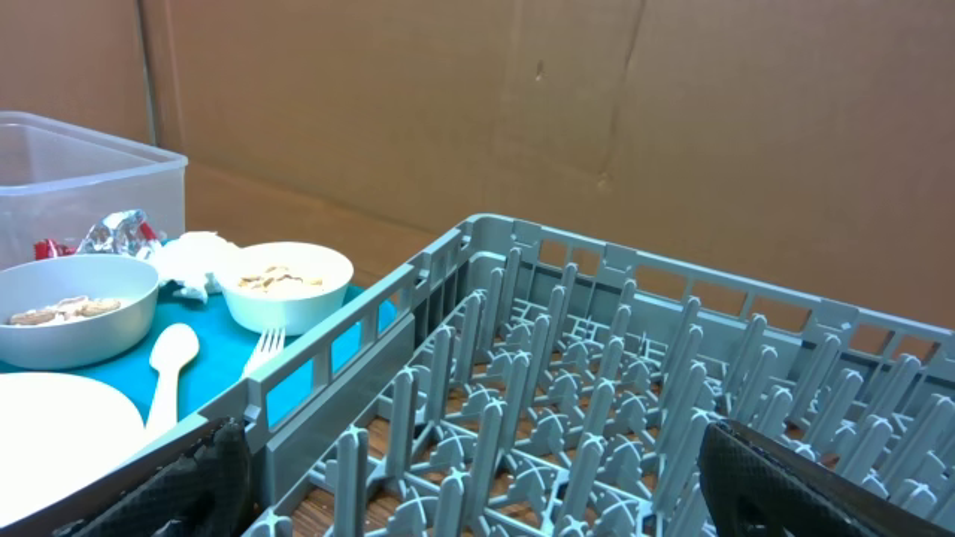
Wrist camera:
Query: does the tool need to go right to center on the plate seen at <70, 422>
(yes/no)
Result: no
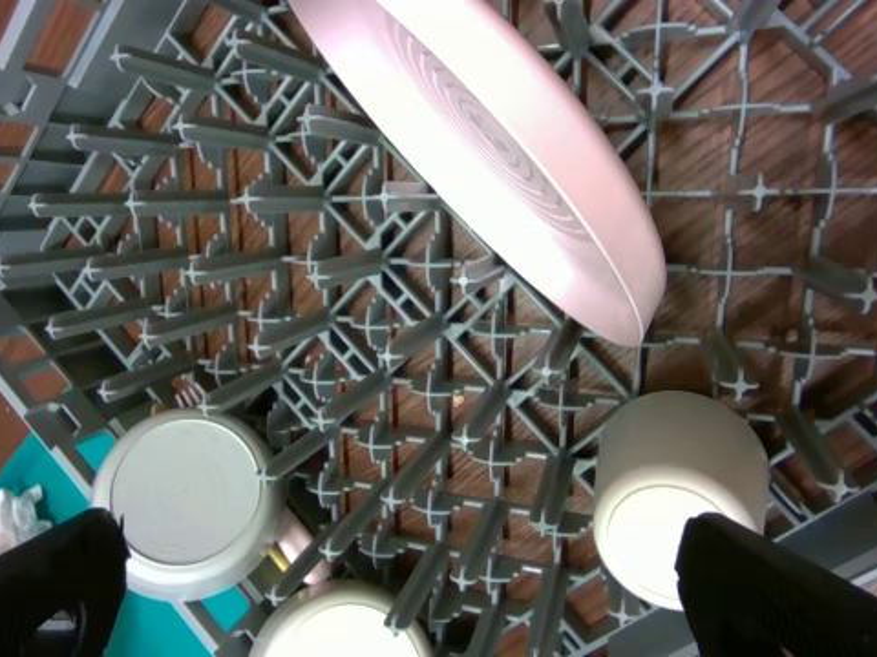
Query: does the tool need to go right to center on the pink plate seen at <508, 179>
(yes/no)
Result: yes
